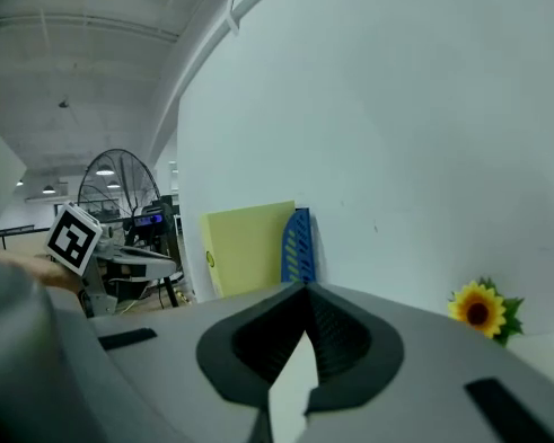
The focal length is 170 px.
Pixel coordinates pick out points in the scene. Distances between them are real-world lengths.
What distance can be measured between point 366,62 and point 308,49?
208 mm

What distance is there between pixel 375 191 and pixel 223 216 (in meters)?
0.312

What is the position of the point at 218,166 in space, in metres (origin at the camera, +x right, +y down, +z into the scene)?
(-0.289, -0.261, 0.794)

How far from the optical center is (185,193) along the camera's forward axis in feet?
4.108

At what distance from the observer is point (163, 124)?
5.886 feet

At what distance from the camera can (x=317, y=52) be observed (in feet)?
1.099

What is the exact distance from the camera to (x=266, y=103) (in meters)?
0.504

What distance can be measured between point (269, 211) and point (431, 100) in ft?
1.343

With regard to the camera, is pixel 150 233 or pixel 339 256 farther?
pixel 150 233

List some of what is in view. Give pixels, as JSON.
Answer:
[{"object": "folder", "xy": [249, 249]}]

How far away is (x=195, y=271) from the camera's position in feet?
4.483

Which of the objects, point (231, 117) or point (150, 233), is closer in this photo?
point (231, 117)

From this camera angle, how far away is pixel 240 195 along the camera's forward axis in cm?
68.0

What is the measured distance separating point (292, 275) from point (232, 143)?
1.898ft

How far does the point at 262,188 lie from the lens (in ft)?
1.894

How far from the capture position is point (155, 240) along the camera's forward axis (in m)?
0.835

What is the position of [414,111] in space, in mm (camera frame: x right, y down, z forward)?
(263, -212, 223)

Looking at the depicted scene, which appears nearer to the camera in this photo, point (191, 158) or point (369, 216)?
point (369, 216)
